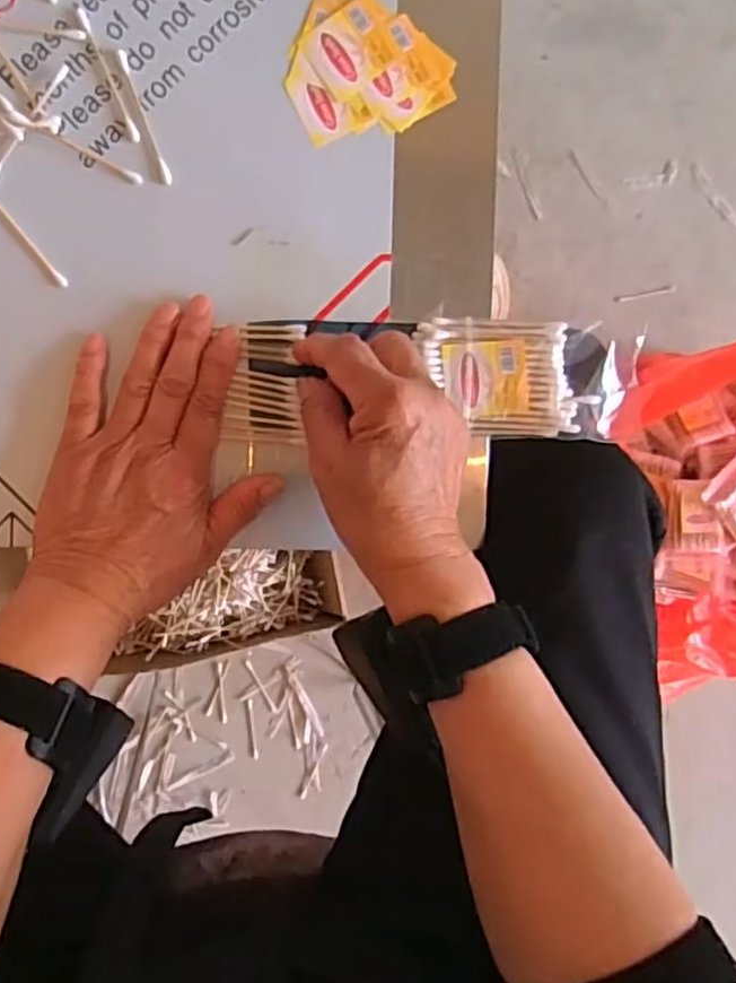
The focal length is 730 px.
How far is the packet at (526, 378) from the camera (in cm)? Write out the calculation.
Edge pixels: (413, 337), (640, 348)
Physical size: about 12.1 cm
Apparent size = sqrt((640 - 413)^2 + (348 - 337)^2) = 227 px
Depth = focal length * physical size / apparent size = 730 * 12.1 / 227 = 38.9 cm
